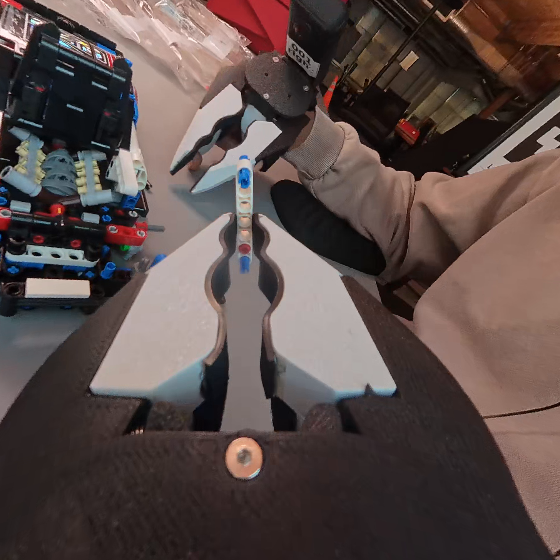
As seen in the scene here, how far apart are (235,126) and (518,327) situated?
0.310 m

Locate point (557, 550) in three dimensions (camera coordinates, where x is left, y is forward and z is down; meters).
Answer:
(-0.145, 0.204, 0.142)

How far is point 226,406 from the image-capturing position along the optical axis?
180 millimetres

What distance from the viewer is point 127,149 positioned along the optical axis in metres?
0.182

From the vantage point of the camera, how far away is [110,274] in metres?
0.156

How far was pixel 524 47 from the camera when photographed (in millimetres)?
4834

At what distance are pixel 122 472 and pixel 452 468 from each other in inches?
2.14

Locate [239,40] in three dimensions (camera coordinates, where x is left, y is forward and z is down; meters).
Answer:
(0.072, 0.481, -0.411)

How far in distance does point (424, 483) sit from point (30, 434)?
0.221 feet

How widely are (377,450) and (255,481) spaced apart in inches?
0.82

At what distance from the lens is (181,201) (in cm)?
26.3

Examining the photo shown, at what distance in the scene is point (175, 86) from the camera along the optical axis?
42.2cm

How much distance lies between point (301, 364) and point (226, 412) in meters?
0.123

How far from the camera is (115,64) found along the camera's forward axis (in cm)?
14.1

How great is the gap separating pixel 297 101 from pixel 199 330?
0.280 metres

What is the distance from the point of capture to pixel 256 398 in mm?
197

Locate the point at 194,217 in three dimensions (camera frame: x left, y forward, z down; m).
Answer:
(0.078, 0.264, -0.058)

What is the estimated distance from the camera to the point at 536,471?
226 mm
